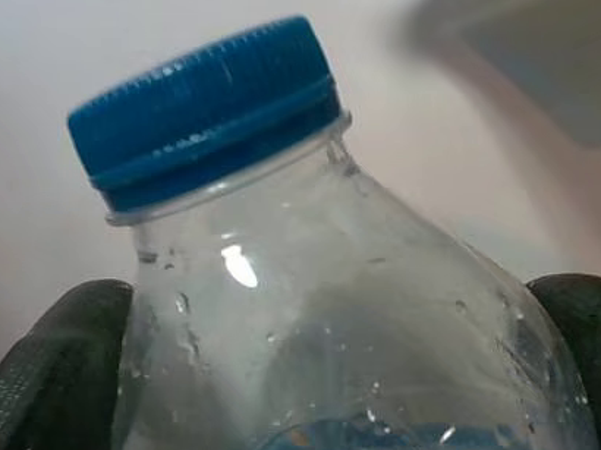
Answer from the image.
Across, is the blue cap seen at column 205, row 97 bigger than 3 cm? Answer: no
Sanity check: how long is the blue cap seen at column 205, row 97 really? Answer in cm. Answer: 3.0 cm
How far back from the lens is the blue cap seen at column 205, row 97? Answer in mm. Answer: 61 mm
